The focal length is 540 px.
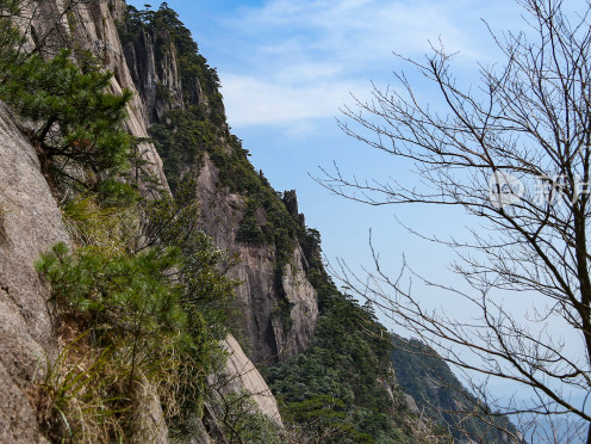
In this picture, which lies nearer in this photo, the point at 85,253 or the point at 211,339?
the point at 85,253

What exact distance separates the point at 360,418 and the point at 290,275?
18.9m

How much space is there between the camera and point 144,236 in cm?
909

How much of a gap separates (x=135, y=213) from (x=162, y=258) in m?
3.86

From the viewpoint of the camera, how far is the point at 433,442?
4.58m

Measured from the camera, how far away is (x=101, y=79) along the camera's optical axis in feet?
20.0

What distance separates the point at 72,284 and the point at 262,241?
44.4 m

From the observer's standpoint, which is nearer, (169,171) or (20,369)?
(20,369)

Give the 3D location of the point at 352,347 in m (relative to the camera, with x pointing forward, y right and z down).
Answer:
(46.63, 4.71, 10.55)

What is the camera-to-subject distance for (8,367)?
2542 millimetres

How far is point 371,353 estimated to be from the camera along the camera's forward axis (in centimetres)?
4487

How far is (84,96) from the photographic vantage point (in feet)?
18.7

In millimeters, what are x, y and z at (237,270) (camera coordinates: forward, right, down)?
(44304, -4777, 3887)

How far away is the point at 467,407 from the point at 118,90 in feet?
58.2

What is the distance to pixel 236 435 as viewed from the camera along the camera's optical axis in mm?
10099

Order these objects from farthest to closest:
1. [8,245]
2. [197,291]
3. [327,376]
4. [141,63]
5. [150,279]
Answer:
[141,63]
[327,376]
[197,291]
[150,279]
[8,245]

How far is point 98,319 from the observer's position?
12.4 ft

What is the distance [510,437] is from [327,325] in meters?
46.6

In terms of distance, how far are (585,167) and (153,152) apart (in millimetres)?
21573

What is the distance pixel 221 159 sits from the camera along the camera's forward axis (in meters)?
50.9

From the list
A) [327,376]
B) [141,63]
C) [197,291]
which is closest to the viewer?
[197,291]

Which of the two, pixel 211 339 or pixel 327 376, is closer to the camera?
pixel 211 339

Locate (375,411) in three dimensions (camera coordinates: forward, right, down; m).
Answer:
(33.13, 4.73, 11.18)
